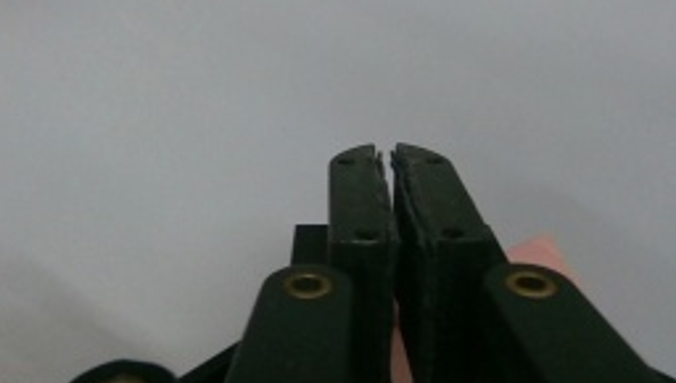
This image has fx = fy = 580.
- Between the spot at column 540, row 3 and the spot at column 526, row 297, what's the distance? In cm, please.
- 14.3 centimeters
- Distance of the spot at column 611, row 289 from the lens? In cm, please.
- 13.9 centimeters
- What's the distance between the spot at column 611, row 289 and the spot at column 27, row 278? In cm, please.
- 13.9 centimeters
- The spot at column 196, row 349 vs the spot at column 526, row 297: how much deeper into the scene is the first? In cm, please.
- 6.4 centimeters
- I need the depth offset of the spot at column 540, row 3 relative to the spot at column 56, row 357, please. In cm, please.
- 5.3 centimeters
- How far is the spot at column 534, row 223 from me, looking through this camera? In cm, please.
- 14.6 centimeters
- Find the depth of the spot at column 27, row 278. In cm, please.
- 13.6 centimeters
